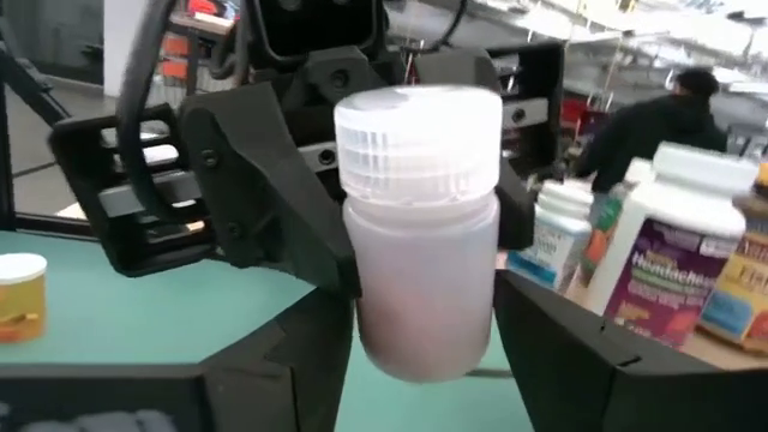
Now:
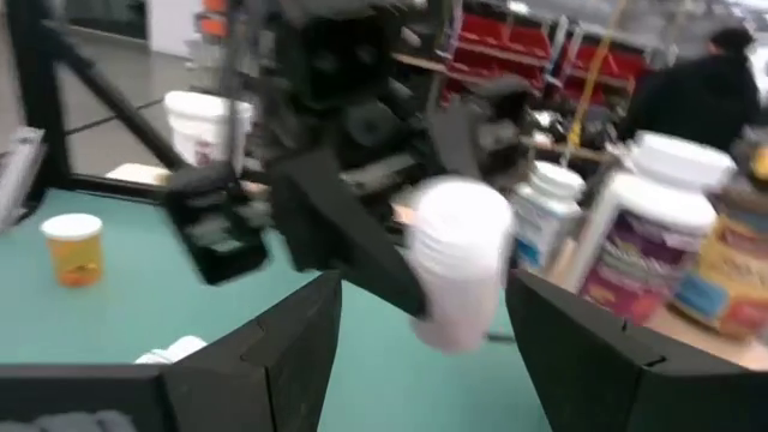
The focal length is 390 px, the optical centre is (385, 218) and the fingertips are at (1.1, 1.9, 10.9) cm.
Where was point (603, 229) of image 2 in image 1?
[630, 242]
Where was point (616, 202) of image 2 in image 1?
[640, 211]
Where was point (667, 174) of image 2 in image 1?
[694, 180]
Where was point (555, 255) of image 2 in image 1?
[570, 275]
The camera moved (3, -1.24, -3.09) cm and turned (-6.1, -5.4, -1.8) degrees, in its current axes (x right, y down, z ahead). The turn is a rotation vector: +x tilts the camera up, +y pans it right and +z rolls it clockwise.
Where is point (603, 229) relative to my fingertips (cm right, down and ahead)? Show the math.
Match in image 1: (630, 242)
Lens distortion: small
Without the rotation = (630, 242) rotated by (6.1, 5.4, 1.8) degrees = (684, 209)
Shift in x = 684 − 603 = 81 px
Pixels from centre = 684 − 385 = 299 px
Depth = (focal length × move right − pixels from centre × move ahead) ÷ shift = (390 × 3 − 299 × (-3.09)) ÷ 81 = (1170 − (-923.91)) ÷ 81 = 2093.91 ÷ 81 = 25.9 cm
Right of the camera = (x − centre x) × depth ÷ focal length = (603 − 385) × 25.9 ÷ 390 = 14.5 cm
Down from the camera = (y − centre y) × depth ÷ focal length = (229 − 218) × 25.9 ÷ 390 = 0.7 cm
From the fingertips = (right, down, depth) − fingertips = (14.5, 0.7, 25.9) − (1.1, 1.9, 10.9) = (13.4, -1.2, 15.0) cm
Between the fingers? no
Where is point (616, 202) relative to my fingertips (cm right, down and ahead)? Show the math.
Match in image 1: (640, 211)
Lens distortion: small
Without the rotation = (640, 211) rotated by (6.1, 5.4, 1.8) degrees = (699, 177)
Shift in x = 699 − 616 = 83 px
Pixels from centre = 699 − 385 = 314 px
Depth = (focal length × move right − pixels from centre × move ahead) ÷ shift = (390 × 3 − 314 × (-3.09)) ÷ 83 = (1170 − (-970.26)) ÷ 83 = 2140.26 ÷ 83 = 25.8 cm
Right of the camera = (x − centre x) × depth ÷ focal length = (616 − 385) × 25.8 ÷ 390 = 15.3 cm
Down from the camera = (y − centre y) × depth ÷ focal length = (202 − 218) × 25.8 ÷ 390 = -1.1 cm
From the fingertips = (right, down, depth) − fingertips = (15.3, -1.1, 25.8) − (1.1, 1.9, 10.9) = (14.2, -3.0, 14.9) cm
Between the fingers? no
